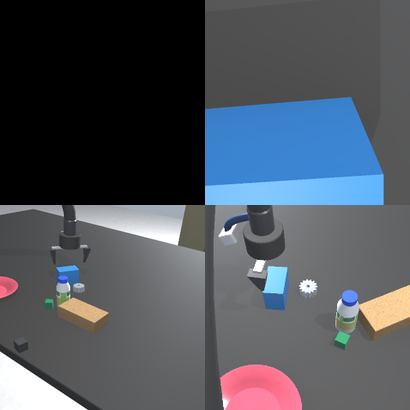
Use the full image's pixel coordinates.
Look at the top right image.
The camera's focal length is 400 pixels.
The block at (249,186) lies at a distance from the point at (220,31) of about 7cm.
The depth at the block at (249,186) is 10cm.
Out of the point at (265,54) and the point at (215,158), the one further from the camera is the point at (265,54).
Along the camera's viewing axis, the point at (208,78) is 15cm out.
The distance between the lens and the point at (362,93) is 16cm.
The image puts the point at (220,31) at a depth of 15cm.
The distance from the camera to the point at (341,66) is 16cm.
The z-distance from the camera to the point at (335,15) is 15cm.
